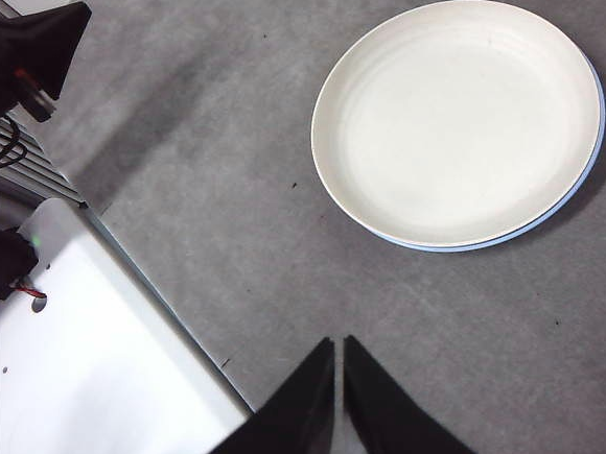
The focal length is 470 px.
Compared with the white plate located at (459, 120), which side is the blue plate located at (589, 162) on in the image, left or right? right
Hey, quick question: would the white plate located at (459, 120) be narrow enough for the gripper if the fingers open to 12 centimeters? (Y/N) N.
